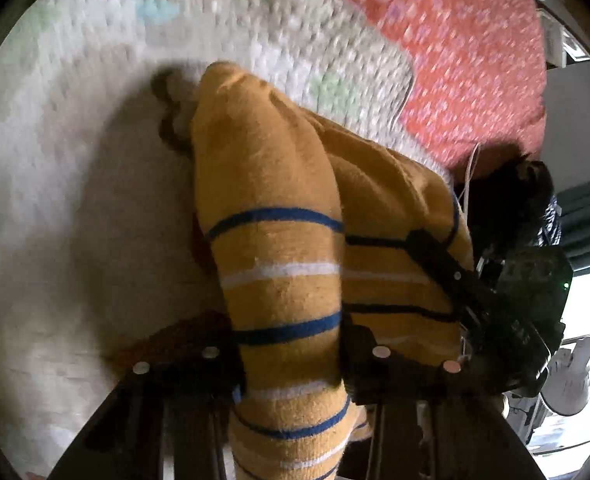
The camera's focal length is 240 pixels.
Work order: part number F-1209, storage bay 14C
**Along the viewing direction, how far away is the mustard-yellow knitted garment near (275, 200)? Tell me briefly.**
It's 87 mm away.

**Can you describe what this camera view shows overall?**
A mustard-yellow garment with navy and pale stripes is bunched up in the middle of the view, with black gripper parts around its lower portion. It lies over a pale, textured bedspread, and a red patterned fabric is visible near the top right. Dark equipment and a bright area can be seen along the right side.

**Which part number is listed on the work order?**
F-1209

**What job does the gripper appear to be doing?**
It appears to be handling a piece of clothing, perhaps to fold it or pick it up.

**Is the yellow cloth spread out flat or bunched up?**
It is bunched up.

